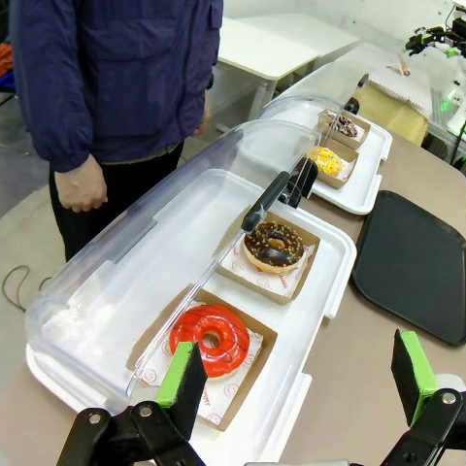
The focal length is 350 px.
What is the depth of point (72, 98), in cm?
43.4
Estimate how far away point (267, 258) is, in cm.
50.9
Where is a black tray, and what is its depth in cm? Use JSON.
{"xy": [412, 271], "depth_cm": 62.9}
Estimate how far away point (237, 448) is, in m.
0.34
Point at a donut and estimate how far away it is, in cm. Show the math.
Pixel: (214, 322)
Endpoints: (180, 317), (243, 361)
Size in the image = √((243 − 180)² + (361 − 317)²) = 77 px
True size ≈ 9.0 cm
Distance from the camera = focal length × true size / size in the image = 350 × 9.0 / 77 = 40.9 cm
